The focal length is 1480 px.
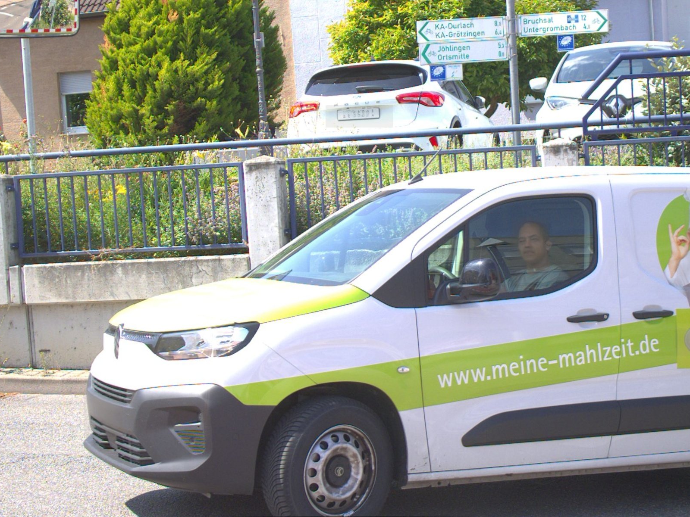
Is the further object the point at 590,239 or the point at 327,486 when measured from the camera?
the point at 590,239

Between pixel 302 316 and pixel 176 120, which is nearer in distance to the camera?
pixel 302 316

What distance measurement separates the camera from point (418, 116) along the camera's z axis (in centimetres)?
1521

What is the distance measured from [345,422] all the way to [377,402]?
19cm

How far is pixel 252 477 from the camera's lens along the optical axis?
6.80 m

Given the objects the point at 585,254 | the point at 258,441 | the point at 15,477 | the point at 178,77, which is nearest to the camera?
the point at 258,441

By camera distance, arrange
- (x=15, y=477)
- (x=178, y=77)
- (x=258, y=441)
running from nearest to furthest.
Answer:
1. (x=258, y=441)
2. (x=15, y=477)
3. (x=178, y=77)

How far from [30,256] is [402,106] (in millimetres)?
4166

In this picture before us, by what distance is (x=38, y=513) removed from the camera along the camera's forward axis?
7652 mm

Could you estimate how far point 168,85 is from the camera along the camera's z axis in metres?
28.7

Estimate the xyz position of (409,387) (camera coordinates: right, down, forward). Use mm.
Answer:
(309, 607, 7016)

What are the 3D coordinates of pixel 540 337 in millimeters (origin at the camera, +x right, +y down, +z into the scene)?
(958, 384, 7266)

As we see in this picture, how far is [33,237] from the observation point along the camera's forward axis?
13433 millimetres

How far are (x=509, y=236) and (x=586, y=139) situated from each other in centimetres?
754

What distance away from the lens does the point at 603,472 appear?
293 inches

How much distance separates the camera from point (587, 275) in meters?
7.70

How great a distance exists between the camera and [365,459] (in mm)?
6980

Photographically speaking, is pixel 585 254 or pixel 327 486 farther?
pixel 585 254

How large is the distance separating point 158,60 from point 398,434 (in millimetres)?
22444

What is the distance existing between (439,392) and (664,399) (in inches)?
48.7

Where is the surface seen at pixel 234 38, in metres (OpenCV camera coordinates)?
(-2.17, -4.30, 28.99)

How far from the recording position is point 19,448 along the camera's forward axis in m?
9.81

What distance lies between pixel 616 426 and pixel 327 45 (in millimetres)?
26780
